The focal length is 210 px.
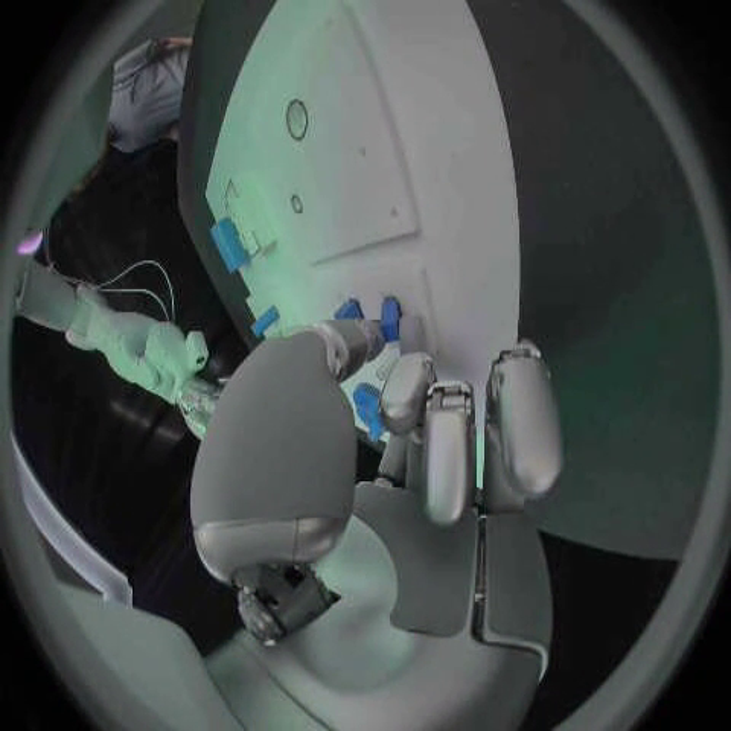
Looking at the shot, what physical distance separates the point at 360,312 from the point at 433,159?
102mm

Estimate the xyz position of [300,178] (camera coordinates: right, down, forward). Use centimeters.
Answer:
(-4.8, -10.4, 11.7)

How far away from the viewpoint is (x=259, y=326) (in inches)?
9.49

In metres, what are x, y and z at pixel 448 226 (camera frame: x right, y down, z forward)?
(0.040, -0.057, 0.092)

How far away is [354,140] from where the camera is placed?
0.09 meters

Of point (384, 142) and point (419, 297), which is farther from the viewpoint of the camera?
point (419, 297)

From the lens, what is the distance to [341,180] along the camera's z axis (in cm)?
10.3

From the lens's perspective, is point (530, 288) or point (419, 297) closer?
point (530, 288)

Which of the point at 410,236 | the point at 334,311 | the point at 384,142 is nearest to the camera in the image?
the point at 384,142

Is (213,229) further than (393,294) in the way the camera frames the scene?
Yes

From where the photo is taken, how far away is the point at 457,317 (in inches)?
4.69

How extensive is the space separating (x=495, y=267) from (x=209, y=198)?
0.38m

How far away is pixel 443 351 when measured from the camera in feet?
0.46

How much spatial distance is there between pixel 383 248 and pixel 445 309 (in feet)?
0.16

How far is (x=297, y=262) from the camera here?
18.3 centimetres

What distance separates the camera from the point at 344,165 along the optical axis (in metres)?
0.10

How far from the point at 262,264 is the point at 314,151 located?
166 millimetres

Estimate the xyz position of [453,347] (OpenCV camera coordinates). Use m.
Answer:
(0.057, -0.009, 0.135)

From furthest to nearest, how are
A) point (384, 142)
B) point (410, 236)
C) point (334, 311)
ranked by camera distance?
point (334, 311), point (410, 236), point (384, 142)

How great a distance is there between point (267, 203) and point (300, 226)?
50 millimetres

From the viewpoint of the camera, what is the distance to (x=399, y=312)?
0.14m

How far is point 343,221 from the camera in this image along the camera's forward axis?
120 mm

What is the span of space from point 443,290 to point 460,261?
0.062ft
